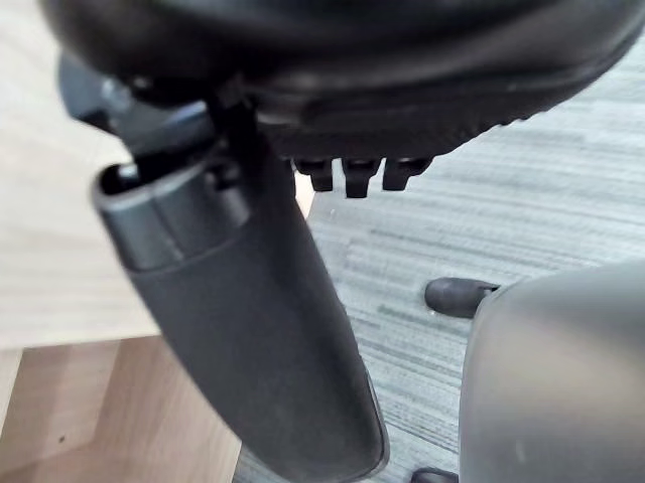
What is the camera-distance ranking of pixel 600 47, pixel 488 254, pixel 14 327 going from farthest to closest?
pixel 488 254, pixel 14 327, pixel 600 47

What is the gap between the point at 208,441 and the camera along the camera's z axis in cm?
61.0

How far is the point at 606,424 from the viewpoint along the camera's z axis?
0.082 metres

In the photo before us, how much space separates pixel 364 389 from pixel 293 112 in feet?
0.243

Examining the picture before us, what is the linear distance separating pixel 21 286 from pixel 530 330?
1.248ft

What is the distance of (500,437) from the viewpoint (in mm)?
99

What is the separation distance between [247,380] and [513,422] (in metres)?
0.088

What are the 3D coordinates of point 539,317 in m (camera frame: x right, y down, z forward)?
(0.083, 0.029, 0.120)

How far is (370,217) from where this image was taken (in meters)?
0.626

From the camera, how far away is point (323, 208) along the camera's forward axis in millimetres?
669

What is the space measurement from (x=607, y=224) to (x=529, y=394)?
0.544 metres

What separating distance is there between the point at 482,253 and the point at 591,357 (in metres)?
0.485

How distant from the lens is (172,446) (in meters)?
0.632

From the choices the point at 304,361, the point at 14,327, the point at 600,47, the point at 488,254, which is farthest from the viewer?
the point at 488,254

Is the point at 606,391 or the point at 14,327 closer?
the point at 606,391

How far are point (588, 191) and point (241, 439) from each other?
0.629 metres

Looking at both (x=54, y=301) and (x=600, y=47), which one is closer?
(x=600, y=47)

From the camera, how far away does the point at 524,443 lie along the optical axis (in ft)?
0.304

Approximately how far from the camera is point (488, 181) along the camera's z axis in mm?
556

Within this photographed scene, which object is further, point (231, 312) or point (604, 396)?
point (604, 396)

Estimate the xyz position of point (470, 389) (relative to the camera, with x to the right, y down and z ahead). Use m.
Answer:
(0.055, 0.057, 0.119)

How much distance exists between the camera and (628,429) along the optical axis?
79mm

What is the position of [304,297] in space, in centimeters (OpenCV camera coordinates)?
(-0.5, 1.2, 6.8)
